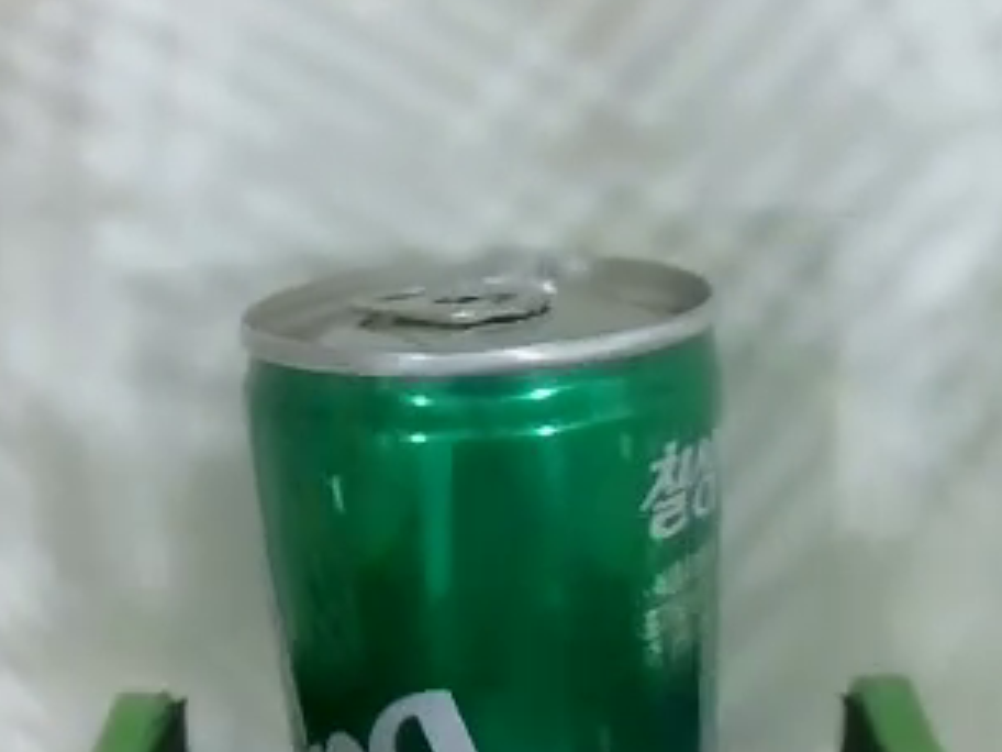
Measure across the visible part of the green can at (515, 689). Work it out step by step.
Actual span ≈ 4.3 cm
Edges: (291, 689), (713, 689)
Span in the image = 713 − 291 = 422 px
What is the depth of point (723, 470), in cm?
16.1
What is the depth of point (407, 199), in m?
0.150
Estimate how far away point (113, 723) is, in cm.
12.8
